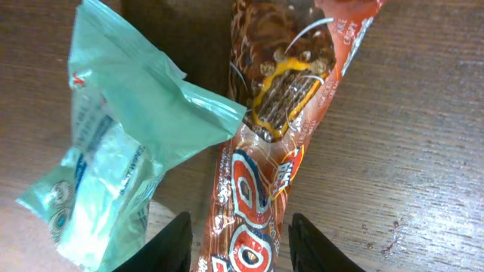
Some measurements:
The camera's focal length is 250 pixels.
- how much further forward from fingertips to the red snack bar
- approx. 0.8cm
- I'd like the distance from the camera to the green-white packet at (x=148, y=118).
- approx. 8.2cm
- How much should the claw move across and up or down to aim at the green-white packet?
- 3.0cm to the left, 4.2cm up
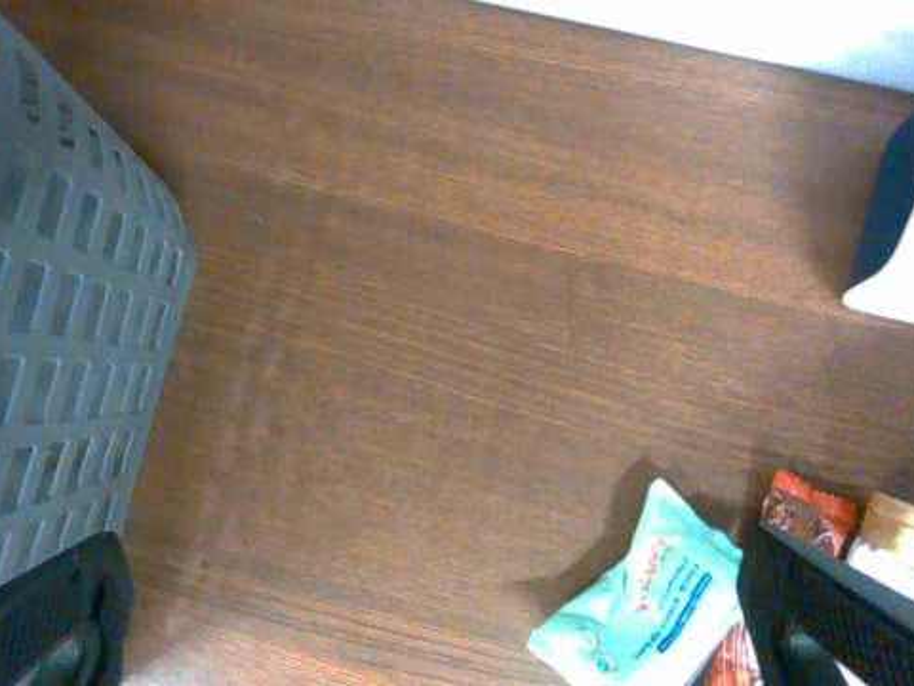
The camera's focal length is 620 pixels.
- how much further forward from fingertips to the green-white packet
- approx. 16.7cm
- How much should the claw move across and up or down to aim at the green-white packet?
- 10.9cm to the right, 22.1cm down
